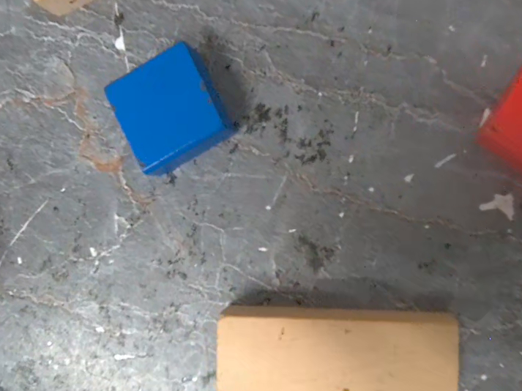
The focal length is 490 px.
Input: With y growing downward, would a filter keeping objects whose y is greater than the y of the small blue wooden cube at [170, 106] keep the short plain tan wooden bar? Format: JSON
Output: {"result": "yes"}
Input: If the aim is to nudge the short plain tan wooden bar so it ends up further from the small blue wooden cube at [170, 106], should the gripper contact the short plain tan wooden bar on its right or left side from the camera's perspective? Format: JSON
Output: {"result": "left"}
Input: Spin the picture a full turn in its own plane. Which side of the short plain tan wooden bar is the small blue wooden cube at [170, 106] on then, left or right? Format: JSON
Output: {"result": "left"}
